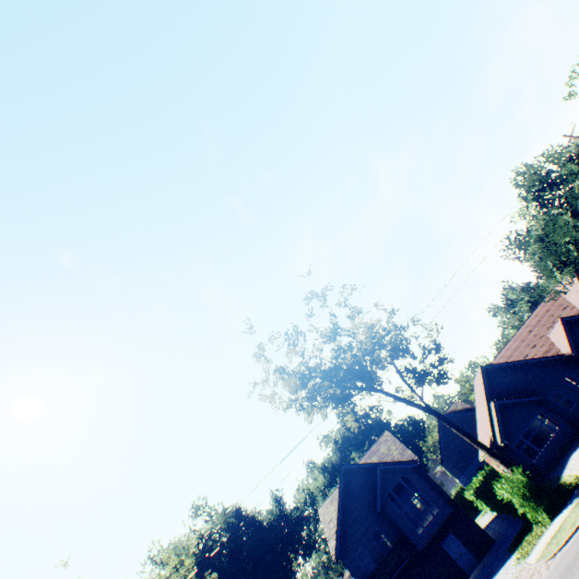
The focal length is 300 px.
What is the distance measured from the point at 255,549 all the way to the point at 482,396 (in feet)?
148

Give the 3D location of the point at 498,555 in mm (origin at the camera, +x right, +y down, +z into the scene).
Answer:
(13684, 17417, 19401)

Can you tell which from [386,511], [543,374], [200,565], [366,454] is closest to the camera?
[386,511]

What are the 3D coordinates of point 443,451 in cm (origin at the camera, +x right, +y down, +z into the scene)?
(2649, 2790, 5097)

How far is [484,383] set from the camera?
90.7 feet

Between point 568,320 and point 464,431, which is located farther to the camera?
point 568,320

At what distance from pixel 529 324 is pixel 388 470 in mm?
22695

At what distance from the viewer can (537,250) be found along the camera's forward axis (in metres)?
28.3

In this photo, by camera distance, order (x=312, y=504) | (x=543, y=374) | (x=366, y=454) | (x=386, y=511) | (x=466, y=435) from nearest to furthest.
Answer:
(x=466, y=435), (x=386, y=511), (x=543, y=374), (x=366, y=454), (x=312, y=504)

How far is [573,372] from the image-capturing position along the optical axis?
25.9 metres

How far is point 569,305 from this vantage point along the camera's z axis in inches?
1210

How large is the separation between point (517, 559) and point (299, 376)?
51.5 feet

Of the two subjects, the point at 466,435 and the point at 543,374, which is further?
the point at 543,374

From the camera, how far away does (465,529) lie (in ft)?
76.3

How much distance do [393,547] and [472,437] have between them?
42.2 ft

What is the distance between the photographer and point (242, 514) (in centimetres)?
5195

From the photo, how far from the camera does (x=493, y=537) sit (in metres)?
23.6

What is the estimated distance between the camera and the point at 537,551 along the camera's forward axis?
1415cm

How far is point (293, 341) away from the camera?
22.0m

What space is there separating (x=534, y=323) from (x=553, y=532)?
24765mm

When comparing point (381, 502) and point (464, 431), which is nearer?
point (464, 431)

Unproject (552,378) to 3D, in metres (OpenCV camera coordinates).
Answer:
(23.34, 7.91, 26.26)

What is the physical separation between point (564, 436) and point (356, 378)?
1629 centimetres
